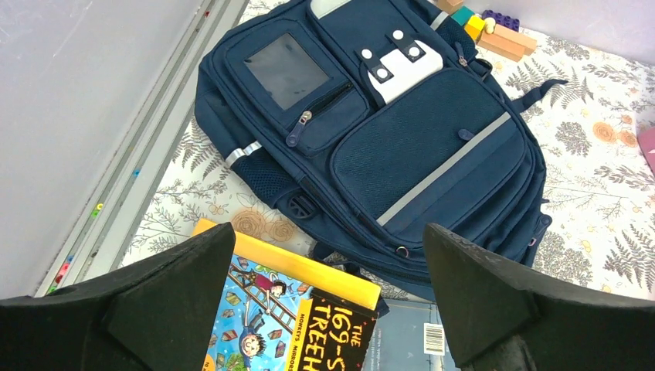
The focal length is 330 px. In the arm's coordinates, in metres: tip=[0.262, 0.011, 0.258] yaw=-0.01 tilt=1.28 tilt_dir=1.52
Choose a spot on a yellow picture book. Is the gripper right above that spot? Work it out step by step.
Yellow picture book: at (293, 308)
Going straight down, the gripper lands at: (301, 284)
Offset right in the picture ≈ -0.007 m
Offset up in the picture ≈ -0.022 m
Picture right, in the arm's axes = (cos(yaw), sin(yaw)) = (cos(-0.01), sin(-0.01)) = (1.000, -0.010)
Picture up, in the arm's axes = (-sin(yaw), cos(yaw)) = (0.010, 1.000)
Move = offset right * picture right + offset up * picture up = -0.007 * (1.000, -0.010) + (-0.022) * (0.010, 1.000) = (-0.007, -0.022) m
New position = tip + move = (0.262, 0.011) + (-0.007, -0.022) = (0.255, -0.011) m
Length of the move = sqrt((-0.007)^2 + (-0.022)^2) = 0.023 m
Lined up (within 0.02 m)? 0.023 >= 0.02, so no
